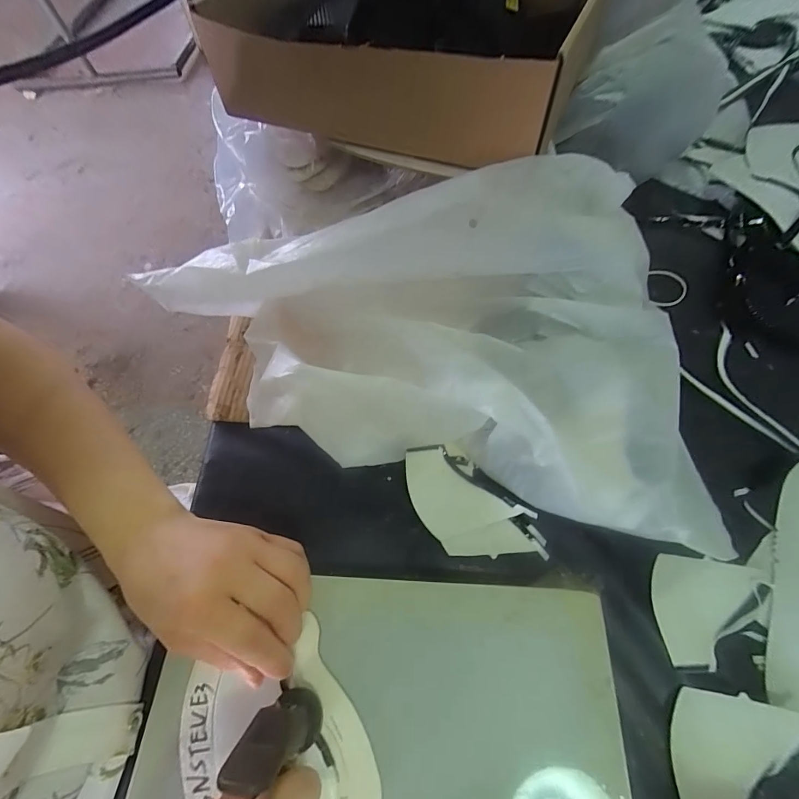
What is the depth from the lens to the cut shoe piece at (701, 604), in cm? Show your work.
Edges: (651, 578), (766, 578)
True size across the line of sight ≈ 8.0 cm
Size in pixels = 766 - 651 = 115 px
Focal length ≈ 370 px
Distance = focal length · true size / size in pixels = 370 · 8.0 / 115 = 25.7 cm
